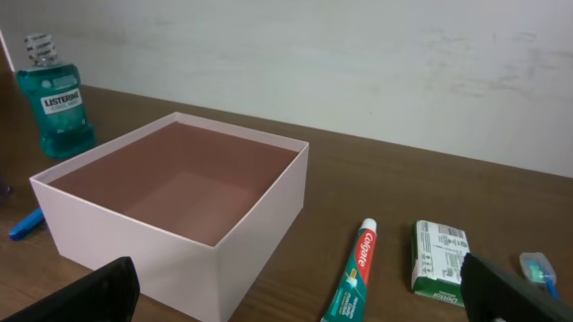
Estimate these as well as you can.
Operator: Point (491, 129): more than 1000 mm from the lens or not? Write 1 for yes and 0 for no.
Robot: 0
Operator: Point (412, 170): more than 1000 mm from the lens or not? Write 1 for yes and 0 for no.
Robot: 0
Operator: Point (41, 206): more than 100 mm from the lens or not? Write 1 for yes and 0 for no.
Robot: 1
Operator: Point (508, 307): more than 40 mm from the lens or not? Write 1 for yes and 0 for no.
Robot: 1
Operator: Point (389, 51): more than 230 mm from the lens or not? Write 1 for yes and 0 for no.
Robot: 1
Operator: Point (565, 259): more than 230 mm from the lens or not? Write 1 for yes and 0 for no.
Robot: 1
